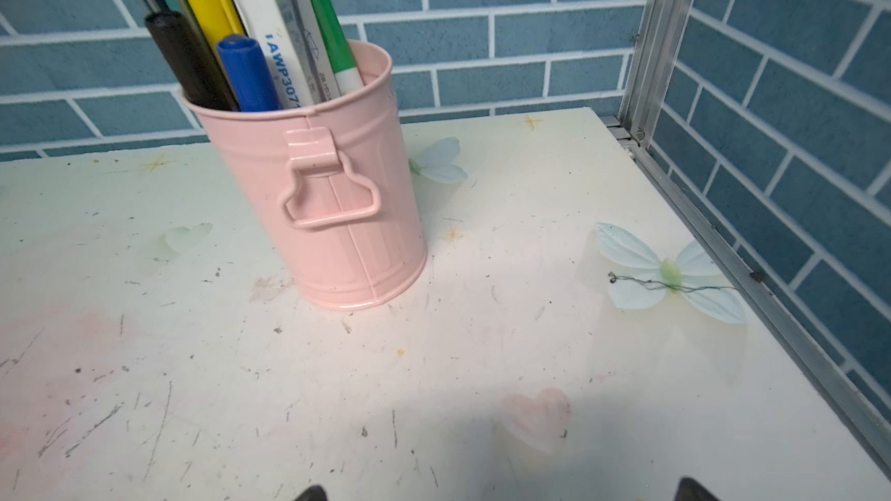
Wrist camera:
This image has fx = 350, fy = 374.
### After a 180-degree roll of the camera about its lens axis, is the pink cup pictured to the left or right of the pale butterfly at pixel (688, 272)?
right

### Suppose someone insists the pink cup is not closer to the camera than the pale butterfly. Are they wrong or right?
wrong

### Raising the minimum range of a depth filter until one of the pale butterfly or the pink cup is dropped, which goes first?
the pink cup

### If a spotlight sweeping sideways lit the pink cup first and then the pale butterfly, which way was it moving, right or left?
right

